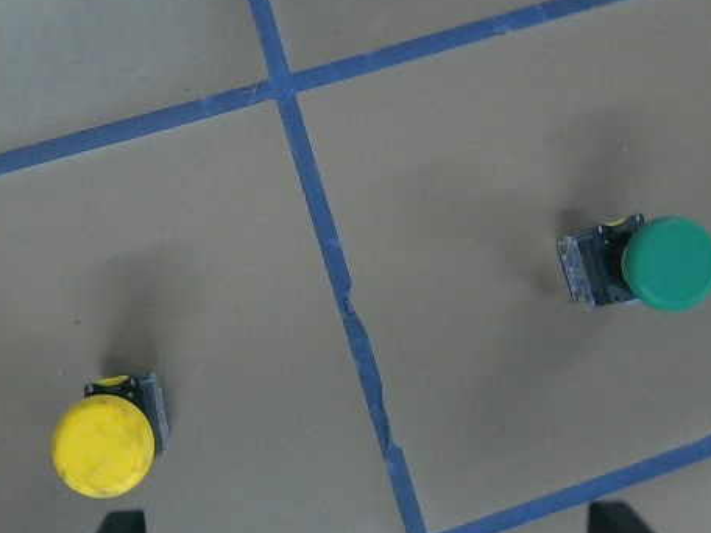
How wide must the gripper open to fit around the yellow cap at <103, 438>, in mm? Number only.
38
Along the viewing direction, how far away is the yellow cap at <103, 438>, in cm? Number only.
27.7
